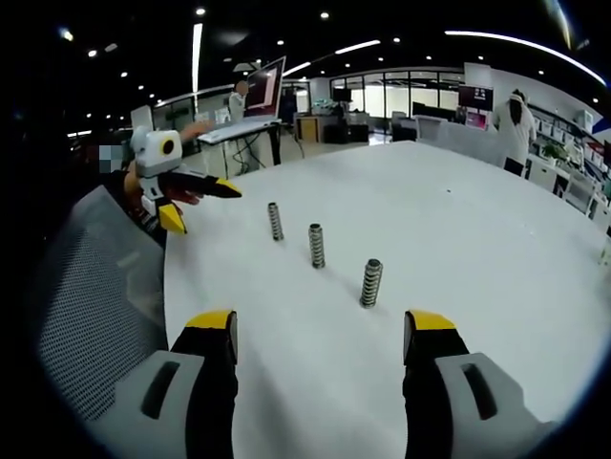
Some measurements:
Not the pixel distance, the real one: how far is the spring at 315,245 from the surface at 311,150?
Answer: Approx. 13.6 ft
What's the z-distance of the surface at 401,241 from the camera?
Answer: Approx. 0.9 ft
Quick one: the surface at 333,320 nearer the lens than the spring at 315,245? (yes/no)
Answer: Yes
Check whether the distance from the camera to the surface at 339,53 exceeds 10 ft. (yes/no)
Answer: Yes
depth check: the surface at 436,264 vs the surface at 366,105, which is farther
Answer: The surface at 366,105
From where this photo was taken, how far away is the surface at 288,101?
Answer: Approx. 16.3 ft
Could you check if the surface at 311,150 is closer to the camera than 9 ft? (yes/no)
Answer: No
